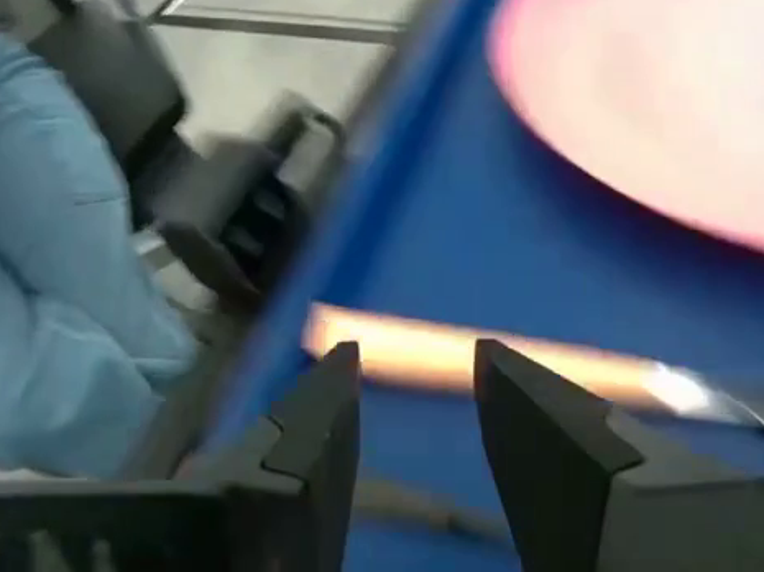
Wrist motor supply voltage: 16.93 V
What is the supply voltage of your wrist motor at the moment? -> 16.93 V
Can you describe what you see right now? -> Your dark gripper jaws are over a blue surface holding a long object with a light orange handle and a round pink plate, with light blue fabric and black equipment off to the left, all somewhat blurry.
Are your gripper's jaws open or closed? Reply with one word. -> Open
What side-to-side motion aligns the claw with the plate at [705, 112]? -> For the plate at [705, 112]: 13.2 cm to the right.
on the wrist cam picture how far up or down is the plate at [705, 112] from where the fingers aim -> Move 4.2 cm up.
Would moving the gripper 9.2 cm in its pointing direction leave it still before the plate at [705, 112]? (Y/N) -> Y
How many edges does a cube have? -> A cube has twelve edges.
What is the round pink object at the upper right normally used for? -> It looks like a plate, which is normally used for holding or serving food.
